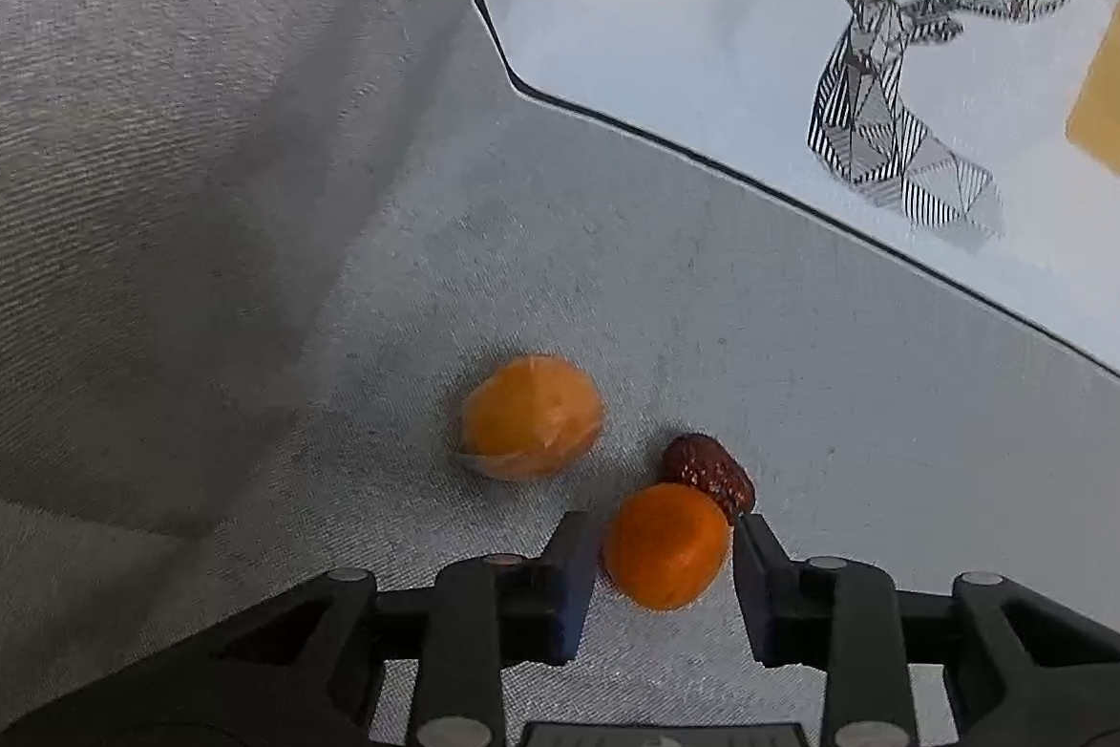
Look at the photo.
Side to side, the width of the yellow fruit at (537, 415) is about 4.4 centimetres.
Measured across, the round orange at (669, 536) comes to 3.5 centimetres.
